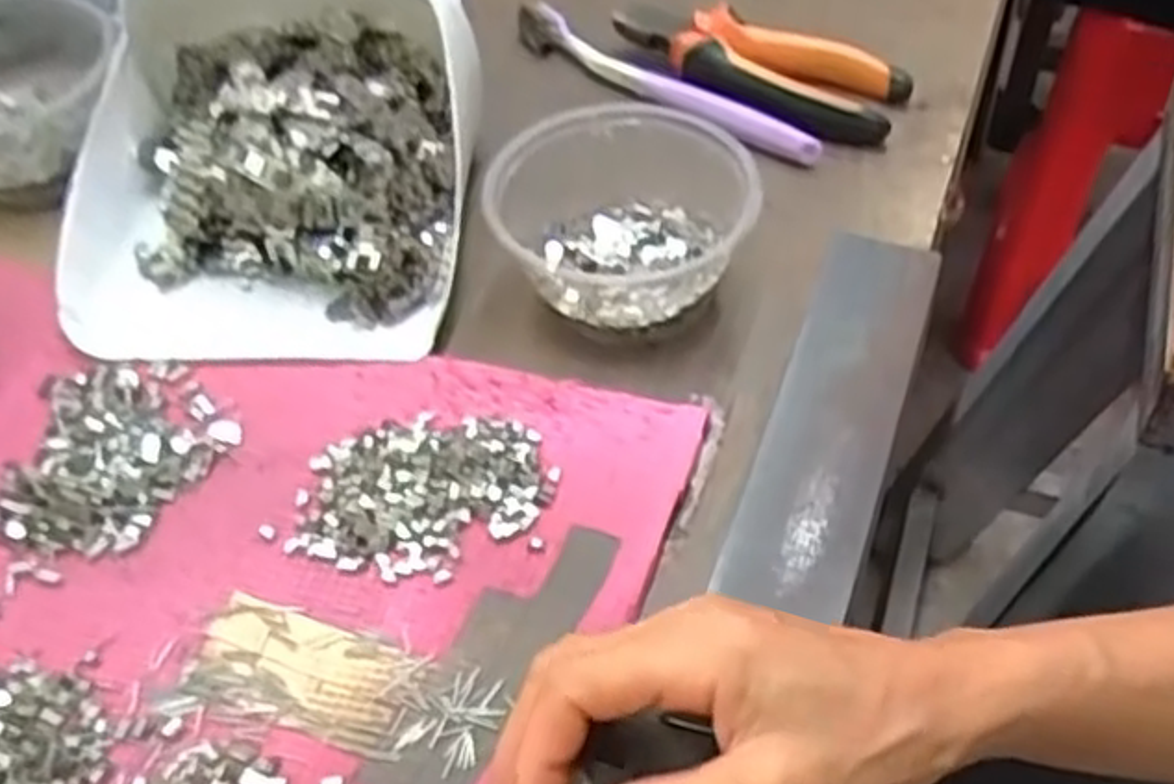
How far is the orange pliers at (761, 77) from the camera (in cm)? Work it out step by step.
Opposite edges: (618, 10), (890, 130)
True span across the line of sight: about 14.8 cm
Span in pixels = sqrt((890 - 618)^2 + (130 - 10)^2) = 297 px
Focal length: about 1120 px
Distance = focal length * true span / span in pixels = 1120 * 14.8 / 297 = 55.8 cm
